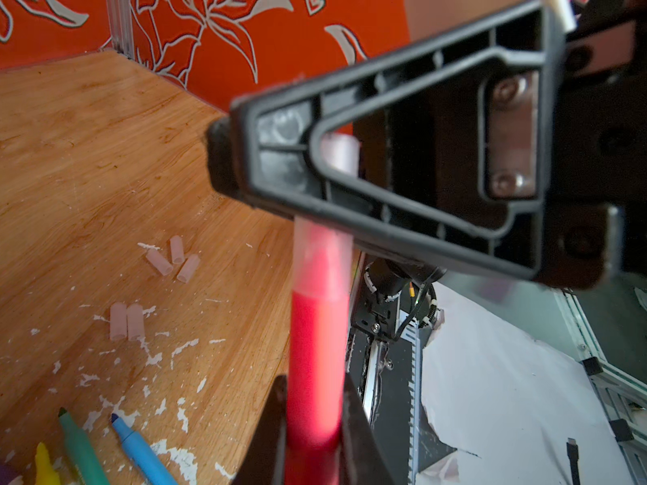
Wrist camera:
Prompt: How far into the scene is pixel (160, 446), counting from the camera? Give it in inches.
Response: 9.8

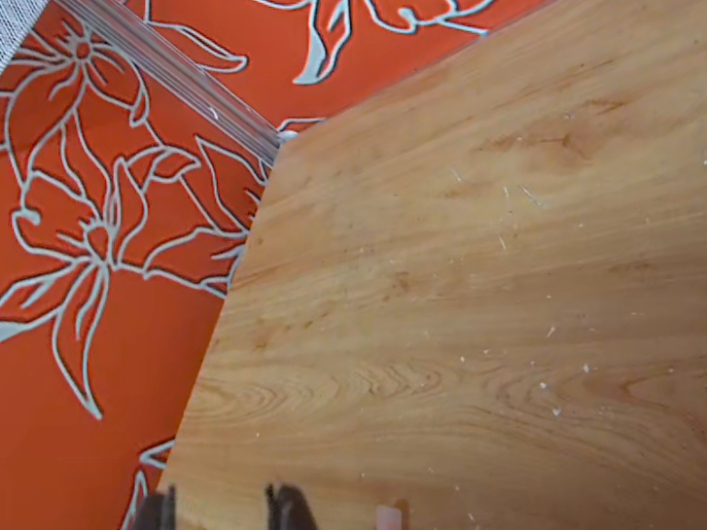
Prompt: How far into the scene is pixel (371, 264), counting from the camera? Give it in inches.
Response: 23.8

